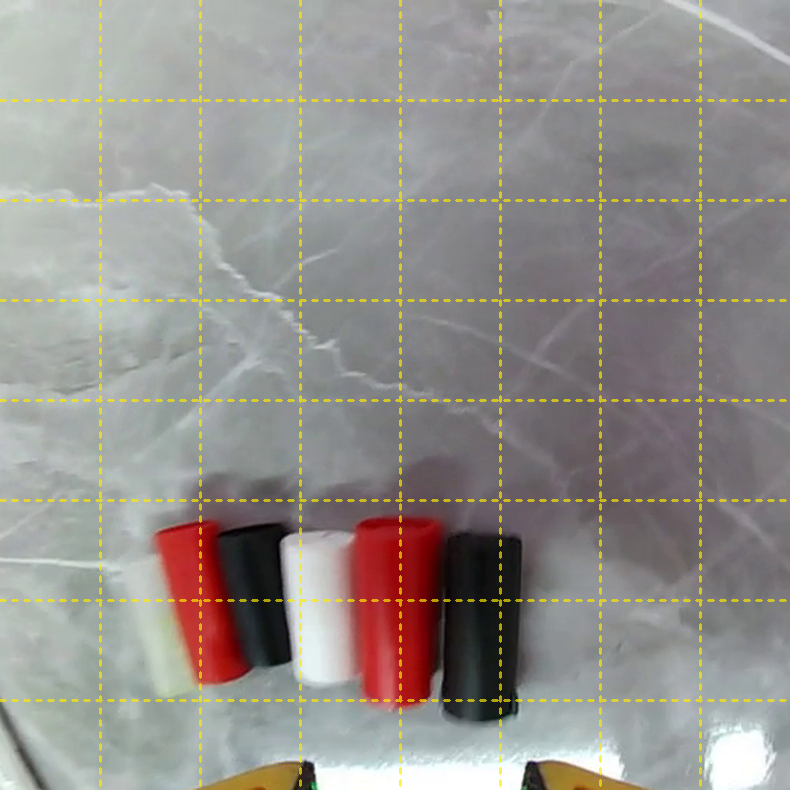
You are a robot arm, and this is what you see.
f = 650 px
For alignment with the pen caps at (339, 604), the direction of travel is left.
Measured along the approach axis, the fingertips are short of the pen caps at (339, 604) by 47 mm.
